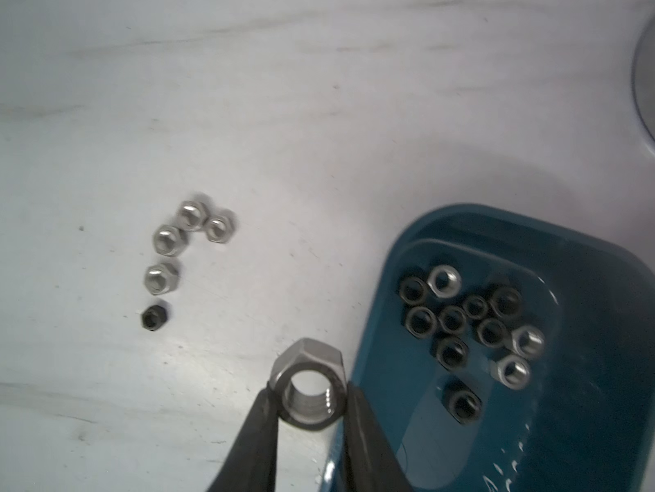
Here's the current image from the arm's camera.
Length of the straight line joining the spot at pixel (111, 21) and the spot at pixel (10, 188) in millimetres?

170

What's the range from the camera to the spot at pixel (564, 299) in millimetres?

217

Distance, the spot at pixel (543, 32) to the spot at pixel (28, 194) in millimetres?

465

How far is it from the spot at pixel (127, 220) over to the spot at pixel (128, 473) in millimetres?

203

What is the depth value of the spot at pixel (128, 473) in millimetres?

227

